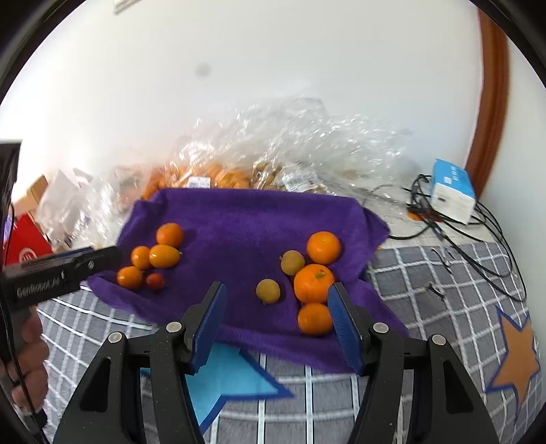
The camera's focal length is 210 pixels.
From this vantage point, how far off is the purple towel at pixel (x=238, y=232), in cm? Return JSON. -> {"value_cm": 29.2}
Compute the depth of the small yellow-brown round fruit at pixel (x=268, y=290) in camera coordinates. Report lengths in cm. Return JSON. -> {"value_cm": 20.6}
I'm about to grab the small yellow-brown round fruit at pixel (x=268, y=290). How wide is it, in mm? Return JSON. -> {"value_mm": 25}
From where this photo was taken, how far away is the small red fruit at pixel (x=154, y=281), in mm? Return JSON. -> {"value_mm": 219}
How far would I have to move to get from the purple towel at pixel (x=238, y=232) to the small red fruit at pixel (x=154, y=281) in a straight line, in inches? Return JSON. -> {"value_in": 5.2}
